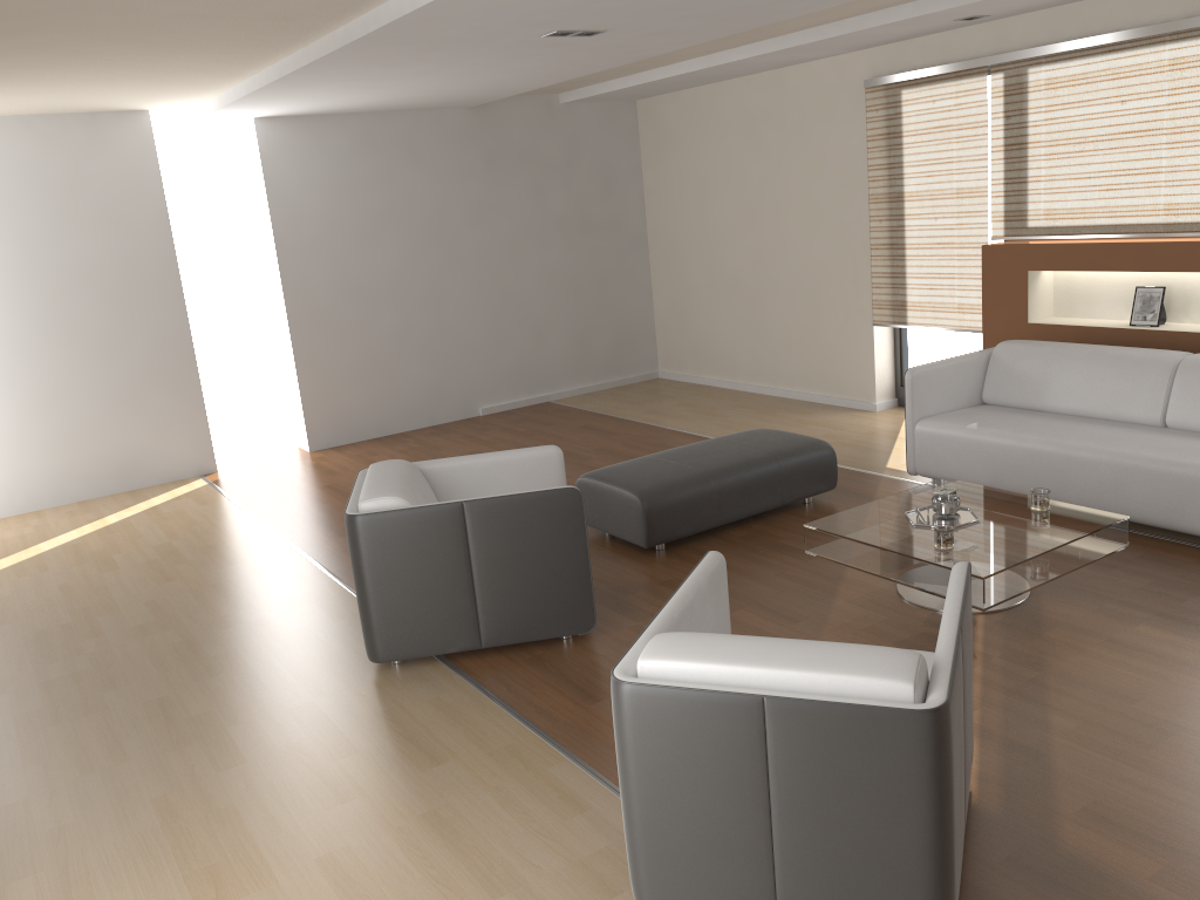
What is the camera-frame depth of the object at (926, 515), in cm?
431.7
